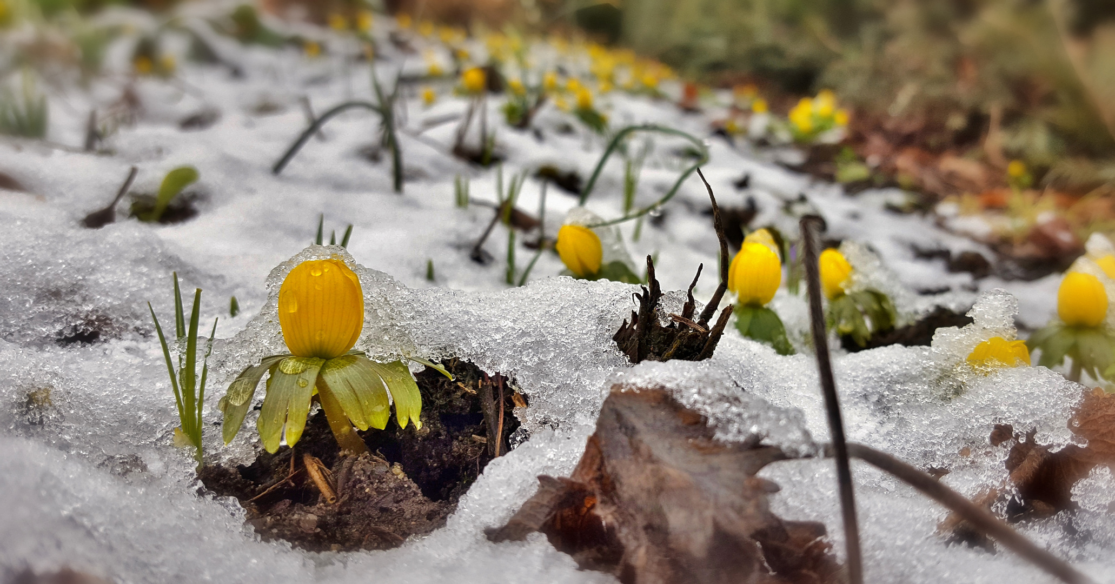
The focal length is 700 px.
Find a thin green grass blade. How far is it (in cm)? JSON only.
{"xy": [192, 366], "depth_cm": 15.2}
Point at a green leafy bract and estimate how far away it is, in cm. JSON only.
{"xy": [288, 400], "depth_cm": 15.2}
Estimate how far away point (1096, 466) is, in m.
0.17
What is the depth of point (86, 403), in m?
0.17
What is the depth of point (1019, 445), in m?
0.17
